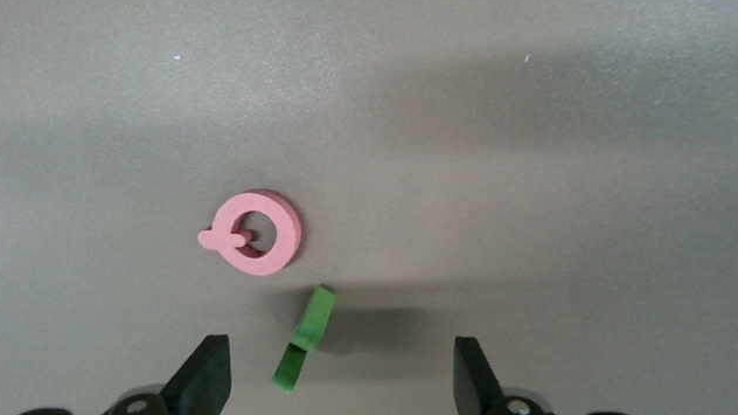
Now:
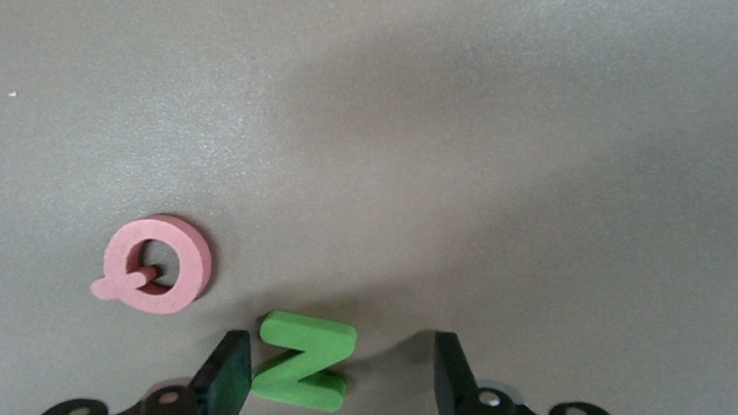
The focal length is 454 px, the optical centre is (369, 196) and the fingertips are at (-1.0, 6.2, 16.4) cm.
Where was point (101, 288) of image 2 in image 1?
[205, 238]
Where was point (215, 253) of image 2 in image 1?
[305, 232]
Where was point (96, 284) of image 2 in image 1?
[202, 234]
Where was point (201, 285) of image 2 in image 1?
[289, 258]
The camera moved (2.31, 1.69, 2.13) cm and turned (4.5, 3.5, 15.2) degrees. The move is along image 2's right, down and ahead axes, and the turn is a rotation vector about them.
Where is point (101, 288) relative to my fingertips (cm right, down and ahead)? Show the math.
Same point in image 1: (205, 238)
Lens distortion: small
With the camera's turn undone = (205, 238) rotated by (-4.5, -3.5, -15.2) degrees = (193, 322)
Shift in x = 193 - 101 = 92 px
Pixels from centre = 193 - 369 = -176 px
Depth = (focal length * move right - pixels from centre * move ahead) / shift = (454 * 2.31 - (-176) * 2.13) / 92 = (1048.74 - (-374.88)) / 92 = 1423.62 / 92 = 15.5 cm
Right of the camera = (x - centre x) * depth / focal length = (101 - 369) * 15.5 / 454 = -9.1 cm
Down from the camera = (y - centre y) * depth / focal length = (288 - 196) * 15.5 / 454 = 3.1 cm
Offset = (right, down, depth) - fingertips = (-9.1, 3.1, 15.5) - (-1.0, 6.2, 16.4) = (-8.1, -3.1, -0.9) cm
Between the fingers? no
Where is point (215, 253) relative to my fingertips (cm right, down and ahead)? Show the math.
Same point in image 1: (305, 232)
Lens distortion: small
With the camera's turn undone = (305, 232) rotated by (-4.5, -3.5, -15.2) degrees = (293, 288)
Shift in x = 293 - 215 = 78 px
Pixels from centre = 293 - 369 = -76 px
Depth = (focal length * move right - pixels from centre * move ahead) / shift = (454 * 2.31 - (-76) * 2.13) / 78 = (1048.74 - (-161.88)) / 78 = 1210.62 / 78 = 15.5 cm
Right of the camera = (x - centre x) * depth / focal length = (215 - 369) * 15.5 / 454 = -5.3 cm
Down from the camera = (y - centre y) * depth / focal length = (253 - 196) * 15.5 / 454 = 1.9 cm
Offset = (right, down, depth) - fingertips = (-5.3, 1.9, 15.5) - (-1.0, 6.2, 16.4) = (-4.3, -4.3, -0.9) cm
Between the fingers? no
